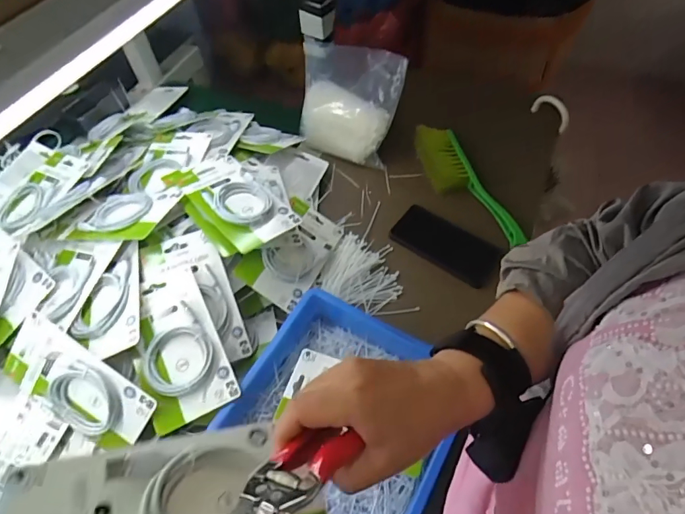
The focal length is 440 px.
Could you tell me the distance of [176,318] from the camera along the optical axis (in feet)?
1.775

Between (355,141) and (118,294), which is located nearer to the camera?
(118,294)

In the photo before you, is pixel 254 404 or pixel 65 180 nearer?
pixel 254 404

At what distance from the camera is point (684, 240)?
23.6cm

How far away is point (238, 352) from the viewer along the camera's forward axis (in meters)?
0.572

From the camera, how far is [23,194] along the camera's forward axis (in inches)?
26.91

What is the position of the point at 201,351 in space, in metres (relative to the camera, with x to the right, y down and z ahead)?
(-0.169, 0.113, 0.536)

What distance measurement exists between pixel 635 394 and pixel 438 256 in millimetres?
490

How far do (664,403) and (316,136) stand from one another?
2.281 feet

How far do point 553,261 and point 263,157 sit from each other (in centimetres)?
52.4

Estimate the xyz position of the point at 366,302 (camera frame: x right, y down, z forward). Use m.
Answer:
(0.036, 0.067, 0.656)

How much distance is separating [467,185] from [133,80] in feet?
2.493

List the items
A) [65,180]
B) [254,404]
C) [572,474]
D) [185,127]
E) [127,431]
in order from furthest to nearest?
[185,127] > [65,180] > [254,404] > [127,431] > [572,474]

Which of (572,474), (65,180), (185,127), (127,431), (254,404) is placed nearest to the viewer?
(572,474)

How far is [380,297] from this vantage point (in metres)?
0.663

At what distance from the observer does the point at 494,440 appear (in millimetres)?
315

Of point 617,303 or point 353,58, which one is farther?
point 353,58

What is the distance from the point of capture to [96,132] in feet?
2.799

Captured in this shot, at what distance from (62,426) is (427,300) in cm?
48.9

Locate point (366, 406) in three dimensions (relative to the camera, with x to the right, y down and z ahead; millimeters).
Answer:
(15, 91, 274)

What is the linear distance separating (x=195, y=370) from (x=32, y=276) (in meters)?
0.257

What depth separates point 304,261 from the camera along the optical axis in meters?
0.640

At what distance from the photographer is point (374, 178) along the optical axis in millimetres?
801
